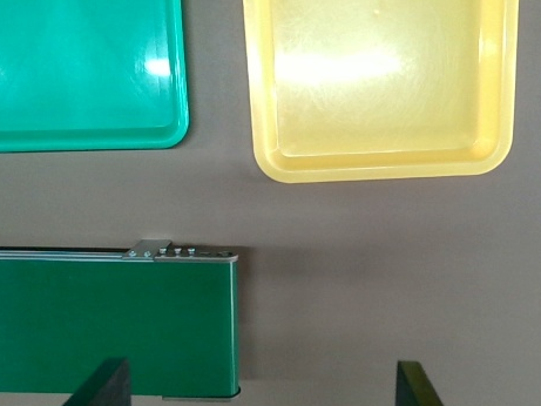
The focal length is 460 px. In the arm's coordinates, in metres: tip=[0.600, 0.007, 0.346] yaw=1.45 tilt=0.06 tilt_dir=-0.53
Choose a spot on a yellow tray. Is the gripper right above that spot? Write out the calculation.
Yellow tray: pixel (381, 26)
Going straight down, the gripper lands at: (291, 208)
Error right in the picture ~ 0.096 m
Error up in the picture ~ 0.189 m
Picture right, in the arm's axes = (cos(yaw), sin(yaw)) = (cos(1.45), sin(1.45)) = (0.121, 0.993)
Picture up, in the arm's axes = (-sin(yaw), cos(yaw)) = (-0.993, 0.121)
Move = error right * picture right + error up * picture up = 0.096 * (0.121, 0.993) + 0.189 * (-0.993, 0.121) = (-0.176, 0.118) m
Goal = tip + move = (0.600, 0.007) + (-0.176, 0.118) = (0.424, 0.125) m
Distance to move = sqrt((-0.176)**2 + 0.118**2) = 0.212 m
Lined up (within 0.02 m)? 0.212 >= 0.02, so no
